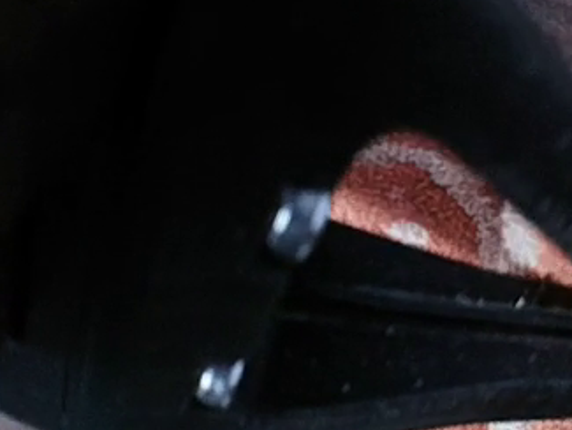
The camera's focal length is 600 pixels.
point x=403, y=362 depth from viewpoint: 7 cm
point x=447, y=184 depth from viewpoint: 9 cm
point x=453, y=330 depth from viewpoint: 7 cm
